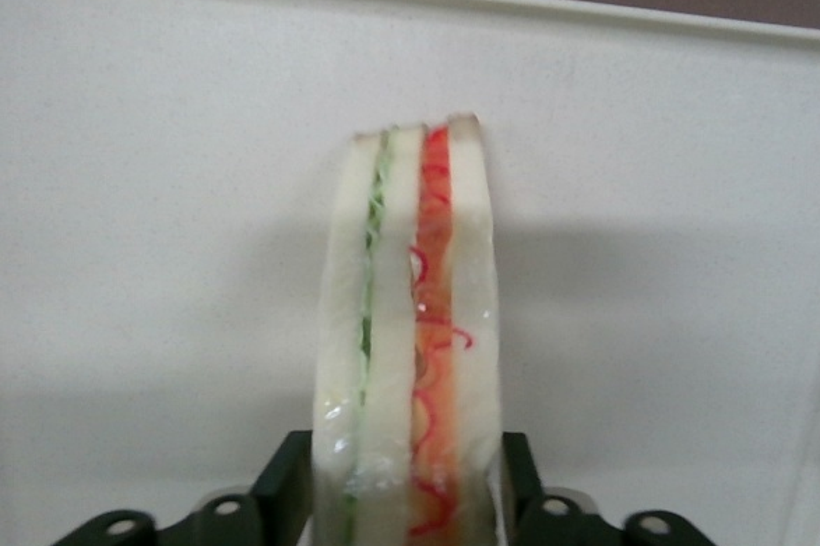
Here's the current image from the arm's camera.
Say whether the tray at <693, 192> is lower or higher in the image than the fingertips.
higher
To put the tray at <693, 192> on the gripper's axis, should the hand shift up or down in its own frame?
up
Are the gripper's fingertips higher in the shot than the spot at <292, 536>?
yes
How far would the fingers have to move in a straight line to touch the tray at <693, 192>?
14.8 centimeters
